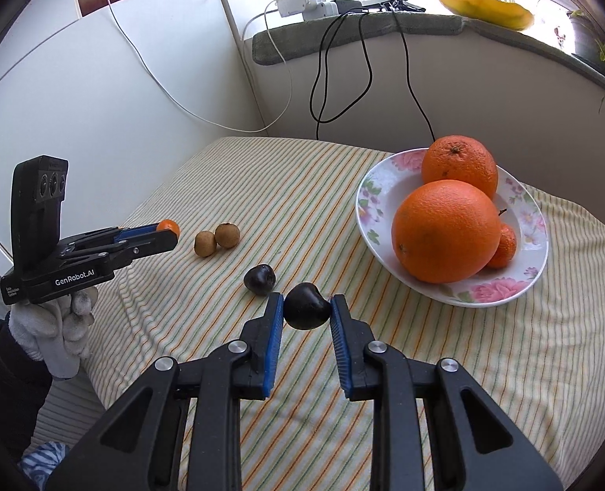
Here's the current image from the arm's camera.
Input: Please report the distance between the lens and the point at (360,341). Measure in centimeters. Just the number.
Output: 8.3
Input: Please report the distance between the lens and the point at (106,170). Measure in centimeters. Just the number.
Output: 29.4
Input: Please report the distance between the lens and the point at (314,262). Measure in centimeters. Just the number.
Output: 20.4
